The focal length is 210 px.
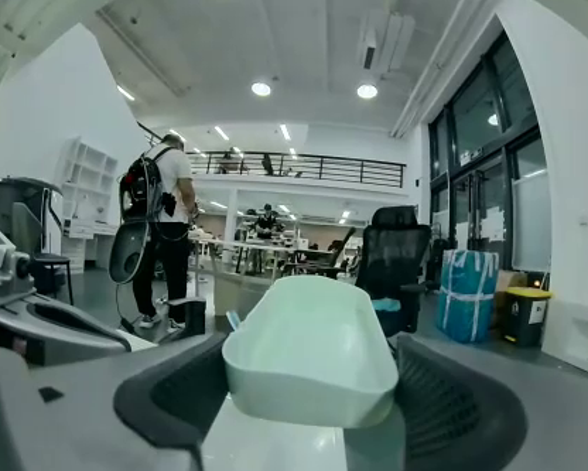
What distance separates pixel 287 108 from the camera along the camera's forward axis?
5.382m

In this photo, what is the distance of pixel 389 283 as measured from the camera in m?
1.278

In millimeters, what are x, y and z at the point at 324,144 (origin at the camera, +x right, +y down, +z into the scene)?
(833, -2576, 5719)

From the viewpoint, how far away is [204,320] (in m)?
0.403

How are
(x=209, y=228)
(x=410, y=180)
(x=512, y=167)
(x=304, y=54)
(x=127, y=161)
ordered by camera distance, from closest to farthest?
(x=512, y=167), (x=127, y=161), (x=304, y=54), (x=410, y=180), (x=209, y=228)

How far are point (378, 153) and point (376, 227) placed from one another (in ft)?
15.867

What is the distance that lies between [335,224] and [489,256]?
484.3 centimetres

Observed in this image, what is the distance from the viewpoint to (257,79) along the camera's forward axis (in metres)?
4.860

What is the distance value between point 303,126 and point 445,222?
4725mm

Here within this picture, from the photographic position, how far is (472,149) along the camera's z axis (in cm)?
287.2

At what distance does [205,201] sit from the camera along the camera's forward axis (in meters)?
6.577

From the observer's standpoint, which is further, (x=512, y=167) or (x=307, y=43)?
(x=307, y=43)

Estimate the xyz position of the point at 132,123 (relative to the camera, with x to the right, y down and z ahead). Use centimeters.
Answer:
(-312.6, -207.7, 331.7)

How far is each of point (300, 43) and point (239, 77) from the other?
6.294ft

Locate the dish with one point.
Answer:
(304, 342)

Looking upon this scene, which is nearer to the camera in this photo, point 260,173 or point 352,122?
point 352,122

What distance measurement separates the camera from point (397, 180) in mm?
5283

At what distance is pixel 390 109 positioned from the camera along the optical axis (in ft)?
16.241
